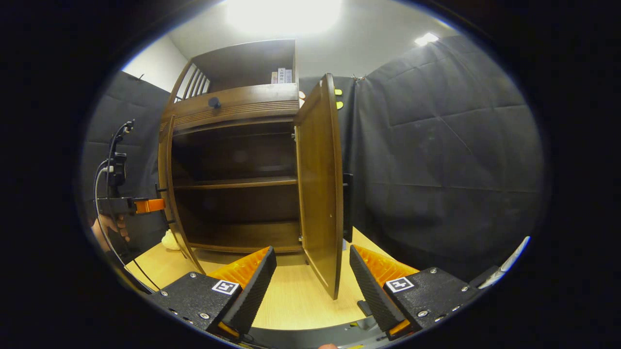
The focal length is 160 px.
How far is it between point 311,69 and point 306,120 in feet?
0.840

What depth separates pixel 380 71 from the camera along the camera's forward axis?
14.9 cm

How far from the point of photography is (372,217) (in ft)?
0.585

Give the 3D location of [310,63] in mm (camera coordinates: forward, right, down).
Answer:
(220, -2, -247)

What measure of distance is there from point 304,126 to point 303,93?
0.189 metres

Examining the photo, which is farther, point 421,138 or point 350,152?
point 350,152

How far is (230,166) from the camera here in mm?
149

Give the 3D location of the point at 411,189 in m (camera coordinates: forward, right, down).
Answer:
(0.130, 0.098, 0.012)

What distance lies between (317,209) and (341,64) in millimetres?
313

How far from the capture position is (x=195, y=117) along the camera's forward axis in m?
0.065

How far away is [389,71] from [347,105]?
0.303ft

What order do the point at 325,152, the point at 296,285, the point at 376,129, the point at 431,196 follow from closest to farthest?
the point at 325,152, the point at 296,285, the point at 431,196, the point at 376,129

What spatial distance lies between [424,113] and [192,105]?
18.5 cm

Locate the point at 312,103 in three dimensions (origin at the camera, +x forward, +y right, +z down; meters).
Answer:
(0.051, 0.000, -0.031)

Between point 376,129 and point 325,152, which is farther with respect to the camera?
point 376,129

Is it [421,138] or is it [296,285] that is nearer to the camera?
[296,285]

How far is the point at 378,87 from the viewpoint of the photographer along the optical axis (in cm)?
15.7

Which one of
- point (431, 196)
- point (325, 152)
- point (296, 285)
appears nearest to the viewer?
point (325, 152)

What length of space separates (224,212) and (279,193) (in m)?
0.068

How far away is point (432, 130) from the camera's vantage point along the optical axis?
104 mm

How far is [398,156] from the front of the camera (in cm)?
14.3

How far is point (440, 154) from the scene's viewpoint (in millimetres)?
101

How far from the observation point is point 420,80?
0.323 ft
